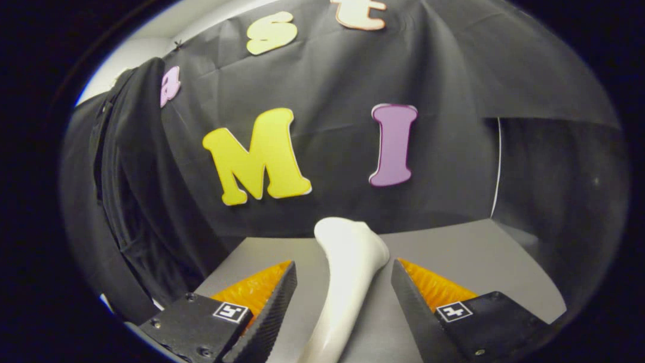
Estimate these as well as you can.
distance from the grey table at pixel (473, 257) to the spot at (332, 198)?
53.1 centimetres
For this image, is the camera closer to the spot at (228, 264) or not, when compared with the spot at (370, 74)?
yes
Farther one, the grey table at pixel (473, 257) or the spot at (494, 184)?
the spot at (494, 184)
